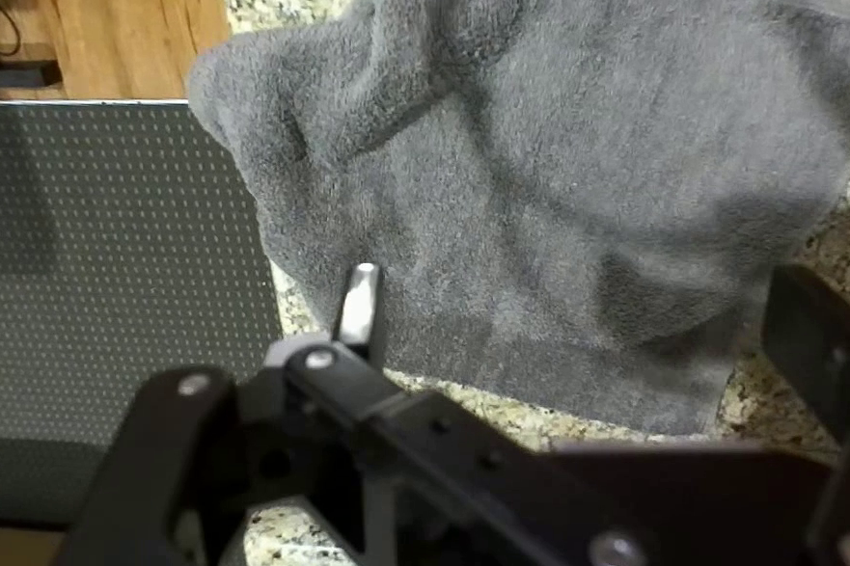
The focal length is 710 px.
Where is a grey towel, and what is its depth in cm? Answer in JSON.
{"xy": [560, 137], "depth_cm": 37.4}
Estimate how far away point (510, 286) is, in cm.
43.3
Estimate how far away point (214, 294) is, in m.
1.54
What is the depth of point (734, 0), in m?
0.36
